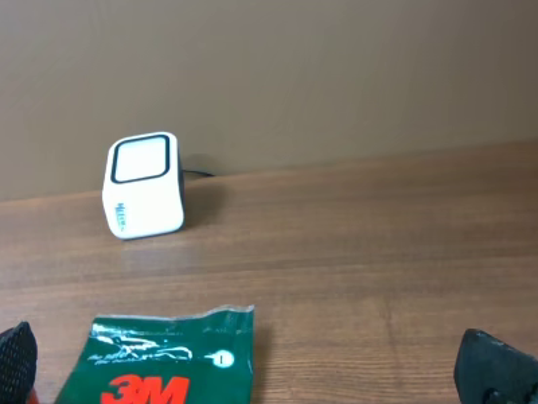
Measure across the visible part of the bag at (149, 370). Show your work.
Real size ≈ 13.2 cm
Opposite edges: (74, 370), (252, 370)
Size in pixels = 252 - 74 = 178 px
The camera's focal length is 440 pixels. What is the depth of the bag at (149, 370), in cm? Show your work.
Distance from the camera = focal length × real size / size in pixels = 440 × 13.2 / 178 = 32.6 cm
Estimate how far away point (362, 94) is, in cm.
58.0
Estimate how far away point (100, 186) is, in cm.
67.2
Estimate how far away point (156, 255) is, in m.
0.48
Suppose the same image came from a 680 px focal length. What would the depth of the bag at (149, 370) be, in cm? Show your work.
Distance from the camera = focal length × real size / size in pixels = 680 × 13.2 / 178 = 50.4 cm
